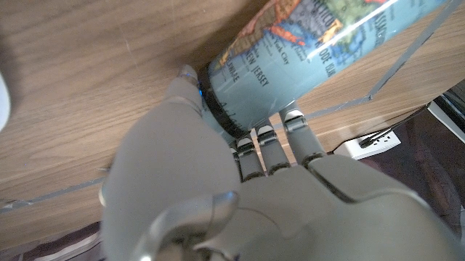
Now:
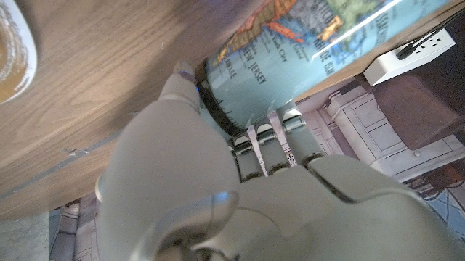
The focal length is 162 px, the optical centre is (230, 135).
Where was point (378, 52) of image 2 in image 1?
[345, 138]
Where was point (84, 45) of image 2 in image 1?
[70, 111]
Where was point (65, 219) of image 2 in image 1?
out of view
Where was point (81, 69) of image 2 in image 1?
[57, 130]
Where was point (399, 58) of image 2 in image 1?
[361, 146]
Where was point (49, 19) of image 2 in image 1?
[39, 89]
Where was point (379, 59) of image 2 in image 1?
[346, 145]
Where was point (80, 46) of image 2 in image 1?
[64, 112]
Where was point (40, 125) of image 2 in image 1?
out of view
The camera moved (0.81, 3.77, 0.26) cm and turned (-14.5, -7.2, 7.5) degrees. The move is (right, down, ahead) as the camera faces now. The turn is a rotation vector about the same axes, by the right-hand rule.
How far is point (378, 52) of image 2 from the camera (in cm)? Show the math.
Match in image 1: (345, 138)
Lens distortion: small, but non-square pixels can throw off triangulation
Depth by eye ~ 36.7 cm
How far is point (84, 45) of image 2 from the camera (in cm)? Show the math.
Match in image 1: (70, 111)
Lens distortion: small, but non-square pixels can throw off triangulation
Depth by eye ~ 14.9 cm
